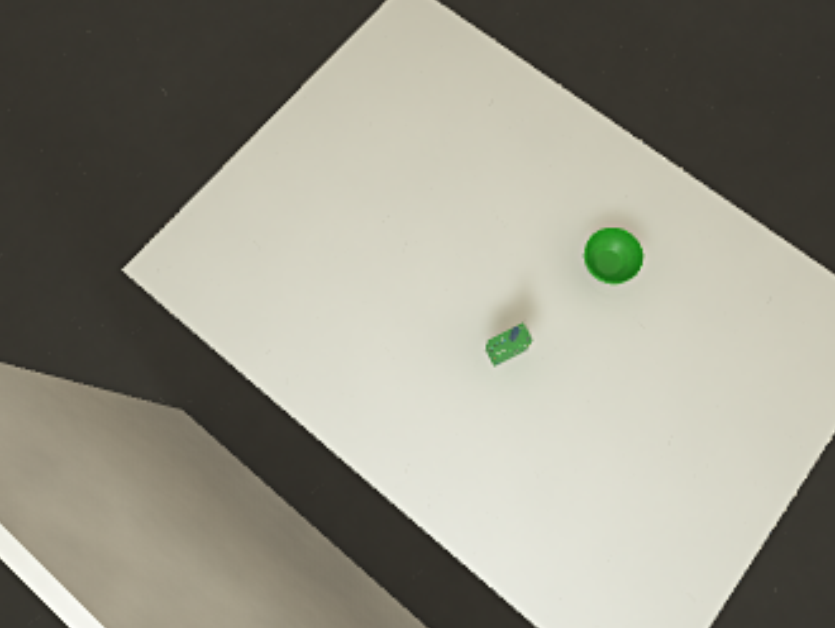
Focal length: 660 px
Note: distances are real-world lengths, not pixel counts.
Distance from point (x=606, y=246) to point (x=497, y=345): 27 centimetres
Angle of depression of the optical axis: 76°
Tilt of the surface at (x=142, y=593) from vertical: 0°
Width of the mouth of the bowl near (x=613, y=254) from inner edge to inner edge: 9 centimetres
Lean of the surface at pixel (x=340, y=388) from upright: 90°
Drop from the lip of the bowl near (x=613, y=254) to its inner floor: 4 centimetres
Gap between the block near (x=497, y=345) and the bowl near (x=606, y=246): 15 centimetres
